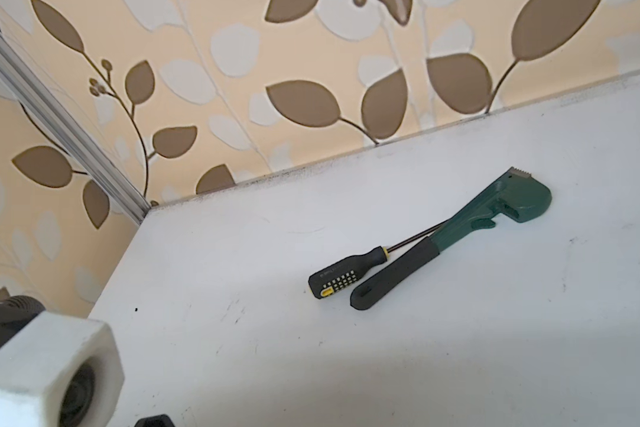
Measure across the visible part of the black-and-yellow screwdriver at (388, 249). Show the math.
Real size ≈ 16.7 cm
Edge pixels: (310, 290), (446, 220)
Apparent size = √((446 − 310)² + (290 − 220)²) = 153 px
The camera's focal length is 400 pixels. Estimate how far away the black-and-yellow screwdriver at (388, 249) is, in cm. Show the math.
Depth = focal length × real size ÷ apparent size = 400 × 16.7 ÷ 153 = 43.7 cm
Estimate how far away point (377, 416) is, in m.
0.349
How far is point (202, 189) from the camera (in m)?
0.780
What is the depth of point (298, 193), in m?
0.613
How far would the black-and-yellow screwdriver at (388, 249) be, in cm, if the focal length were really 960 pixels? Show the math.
Depth = focal length × real size ÷ apparent size = 960 × 16.7 ÷ 153 = 104.8 cm
